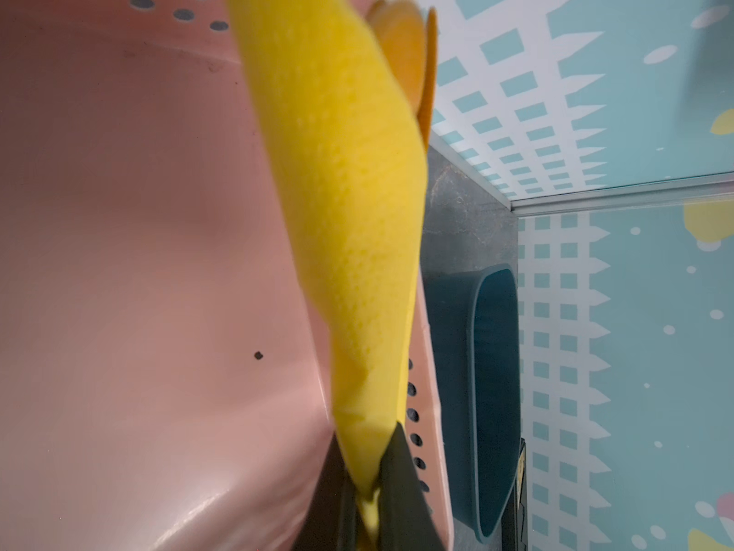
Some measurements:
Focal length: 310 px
true distance the surface at (578, 363) to the surface at (97, 452): 0.75 m
true distance the surface at (466, 494) to the surface at (663, 118): 0.45 m
true distance the surface at (122, 401) to the surface at (425, 437): 0.15 m
lens-to-surface at (425, 437) distance: 0.17 m
the surface at (97, 452) distance from lens: 0.12 m
the surface at (578, 363) vs the surface at (466, 494) nearer: The surface at (466, 494)
the surface at (636, 411) distance from lens: 0.57 m
extra camera distance the surface at (663, 118) compared to the surface at (122, 401): 0.23 m
